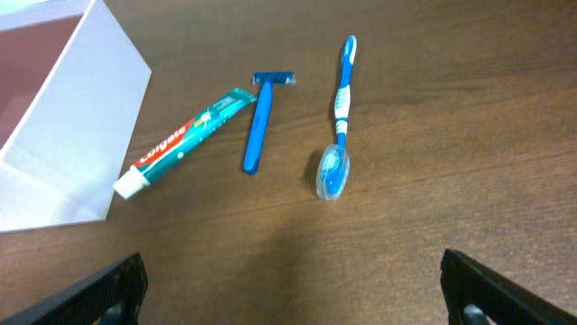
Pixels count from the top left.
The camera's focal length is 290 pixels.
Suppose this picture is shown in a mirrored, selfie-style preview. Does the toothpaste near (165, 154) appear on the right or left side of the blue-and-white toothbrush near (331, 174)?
right

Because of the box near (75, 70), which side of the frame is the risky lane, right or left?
left

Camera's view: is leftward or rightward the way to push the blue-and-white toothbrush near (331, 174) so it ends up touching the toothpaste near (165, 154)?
leftward

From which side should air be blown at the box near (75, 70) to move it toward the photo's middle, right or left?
left

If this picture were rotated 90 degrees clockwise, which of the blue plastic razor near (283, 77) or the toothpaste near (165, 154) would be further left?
the toothpaste

